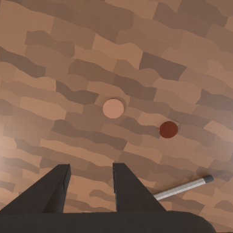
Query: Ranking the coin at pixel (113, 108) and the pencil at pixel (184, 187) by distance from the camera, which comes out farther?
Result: The pencil is the more distant one.
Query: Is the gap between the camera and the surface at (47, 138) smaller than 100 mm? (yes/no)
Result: no
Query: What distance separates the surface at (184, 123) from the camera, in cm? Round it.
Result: Approximately 22 cm.
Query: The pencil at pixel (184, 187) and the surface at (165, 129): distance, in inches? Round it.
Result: Around 4 in.
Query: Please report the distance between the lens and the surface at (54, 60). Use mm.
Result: The surface at (54, 60) sits about 185 mm away.
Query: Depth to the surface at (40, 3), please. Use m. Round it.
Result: 0.17 m, roughly.
